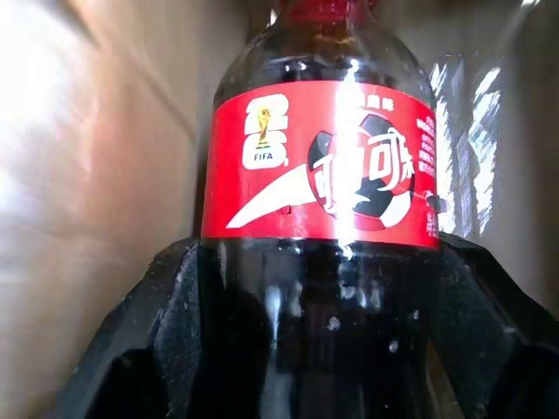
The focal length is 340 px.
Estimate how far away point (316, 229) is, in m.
0.067
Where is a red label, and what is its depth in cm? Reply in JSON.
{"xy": [313, 159], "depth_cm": 6.8}
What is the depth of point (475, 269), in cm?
7.0
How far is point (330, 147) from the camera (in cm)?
6.8
